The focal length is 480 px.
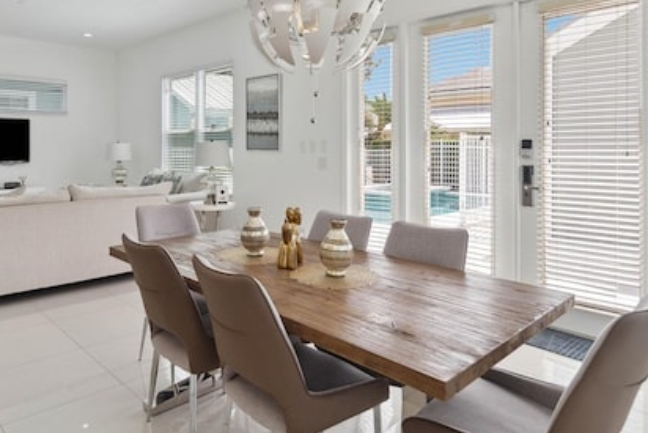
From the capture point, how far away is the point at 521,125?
136 inches

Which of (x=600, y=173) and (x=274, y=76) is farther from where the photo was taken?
(x=274, y=76)

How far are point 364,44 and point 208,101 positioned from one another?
4379 millimetres

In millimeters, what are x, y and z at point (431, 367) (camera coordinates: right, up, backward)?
(243, -349, -1216)

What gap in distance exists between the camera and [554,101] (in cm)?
333

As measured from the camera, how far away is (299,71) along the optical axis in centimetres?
468

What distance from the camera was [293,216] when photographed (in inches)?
84.1

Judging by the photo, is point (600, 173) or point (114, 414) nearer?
point (114, 414)

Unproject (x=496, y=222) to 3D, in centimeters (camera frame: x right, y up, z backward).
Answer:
(120, -3, -366)

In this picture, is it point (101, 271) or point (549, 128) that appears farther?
point (101, 271)

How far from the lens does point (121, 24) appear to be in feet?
19.0

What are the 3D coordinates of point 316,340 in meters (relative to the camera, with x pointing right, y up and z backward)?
(-0.03, -0.35, -1.42)

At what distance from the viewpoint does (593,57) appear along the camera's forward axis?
317 centimetres

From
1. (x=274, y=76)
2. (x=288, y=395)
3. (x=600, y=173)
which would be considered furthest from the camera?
(x=274, y=76)

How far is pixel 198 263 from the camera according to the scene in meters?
1.49

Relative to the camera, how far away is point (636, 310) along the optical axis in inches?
47.2

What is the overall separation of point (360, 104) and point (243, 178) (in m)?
1.88

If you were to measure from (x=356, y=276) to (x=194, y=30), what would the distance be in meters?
5.12

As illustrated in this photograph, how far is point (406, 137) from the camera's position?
4.01 meters

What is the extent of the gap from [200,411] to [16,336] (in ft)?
5.17

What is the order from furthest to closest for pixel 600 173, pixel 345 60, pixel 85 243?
pixel 85 243 → pixel 600 173 → pixel 345 60

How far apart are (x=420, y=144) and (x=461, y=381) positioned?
2954 mm

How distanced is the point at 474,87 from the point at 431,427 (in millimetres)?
2827
